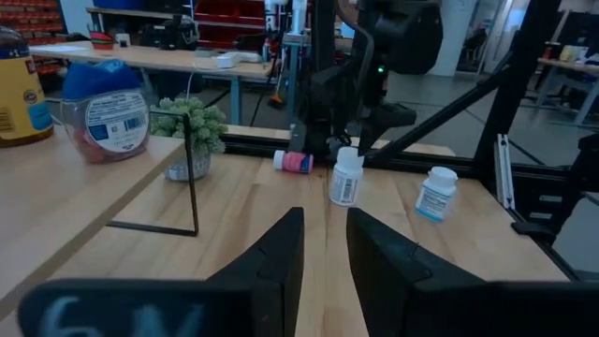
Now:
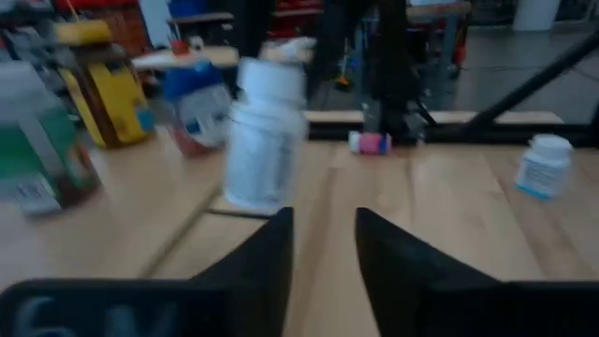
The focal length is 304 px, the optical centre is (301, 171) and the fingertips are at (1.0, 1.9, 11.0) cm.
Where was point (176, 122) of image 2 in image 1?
[77, 123]
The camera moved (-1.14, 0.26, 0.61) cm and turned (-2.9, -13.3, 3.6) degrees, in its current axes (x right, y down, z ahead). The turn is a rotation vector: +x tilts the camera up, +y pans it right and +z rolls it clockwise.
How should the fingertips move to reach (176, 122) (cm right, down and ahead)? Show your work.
Same point in image 1: (77, 123)
Lens distortion: small
With the camera's turn undone = (77, 123) rotated by (2.9, 13.3, -3.6) degrees = (168, 125)
Disparity in x = 168 − 176 = -8 px, too small to triangulate
Depth by eye ≈ 30.0 cm
Right of the camera = (x − centre x) × depth ÷ focal length = (176 − 301) × 30.0 ÷ 304 = -12.3 cm
Down from the camera = (y − centre y) × depth ÷ focal length = (122 − 171) × 30.0 ÷ 304 = -4.8 cm
Offset = (right, down, depth) − fingertips = (-12.3, -4.8, 30.0) − (1.0, 1.9, 11.0) = (-13.3, -6.7, 19.0) cm
Between the fingers? no
